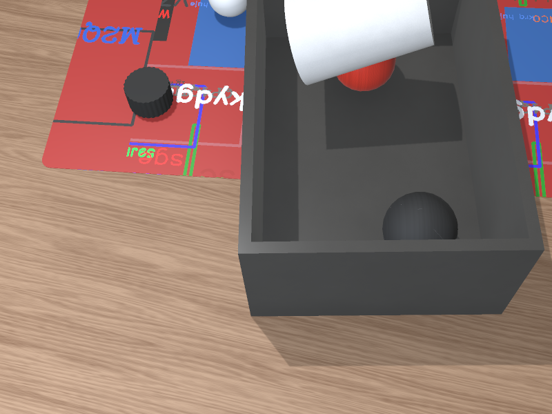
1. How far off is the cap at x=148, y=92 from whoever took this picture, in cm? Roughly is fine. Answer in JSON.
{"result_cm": 66}
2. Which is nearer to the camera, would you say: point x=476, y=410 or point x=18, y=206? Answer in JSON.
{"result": "point x=476, y=410"}
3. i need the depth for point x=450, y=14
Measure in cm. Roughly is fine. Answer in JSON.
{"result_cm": 69}
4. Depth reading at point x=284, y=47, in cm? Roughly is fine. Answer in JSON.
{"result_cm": 71}
